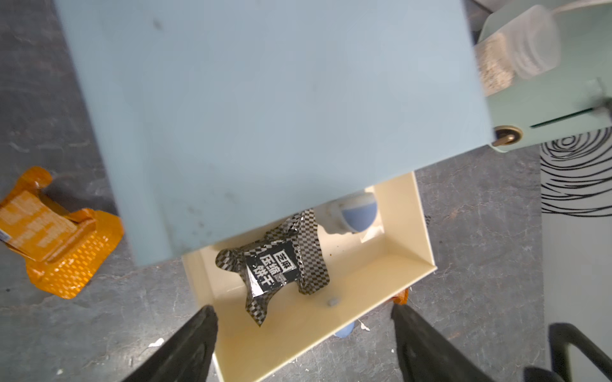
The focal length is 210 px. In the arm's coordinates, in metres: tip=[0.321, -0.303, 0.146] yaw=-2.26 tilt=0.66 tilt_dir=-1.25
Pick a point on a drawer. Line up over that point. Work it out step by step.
Drawer: pixel (377, 260)
Going straight down, the gripper lands at: (270, 274)
Offset right in the picture ≈ 0.104 m
Offset up in the picture ≈ -0.001 m
Picture right, in the arm's axes = (cos(yaw), sin(yaw)) = (cos(-2.26), sin(-2.26)) = (-0.636, -0.772)
Picture up, in the arm's axes = (-sin(yaw), cos(yaw)) = (0.772, -0.636)
Move = offset right * picture right + offset up * picture up = 0.104 * (-0.636, -0.772) + (-0.001) * (0.772, -0.636) = (-0.067, -0.080) m
Target = tip + move = (0.321, -0.303) + (-0.067, -0.080) = (0.254, -0.383) m
Distance to move = sqrt((-0.067)^2 + (-0.080)^2) = 0.104 m
Lined up to begin with (within 0.02 m)? 0.104 >= 0.02, so no
